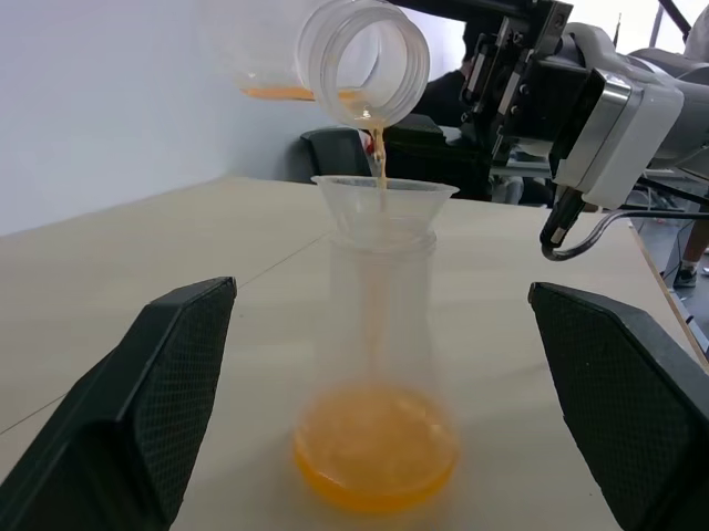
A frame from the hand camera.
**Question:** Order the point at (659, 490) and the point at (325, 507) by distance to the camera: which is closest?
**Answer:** That would be the point at (659, 490).

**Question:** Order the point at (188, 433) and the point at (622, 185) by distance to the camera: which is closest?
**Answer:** That would be the point at (188, 433).

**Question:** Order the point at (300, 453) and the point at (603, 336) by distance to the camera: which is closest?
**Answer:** That would be the point at (603, 336).

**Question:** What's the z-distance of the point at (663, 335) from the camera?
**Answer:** It's about 6.9 centimetres away.

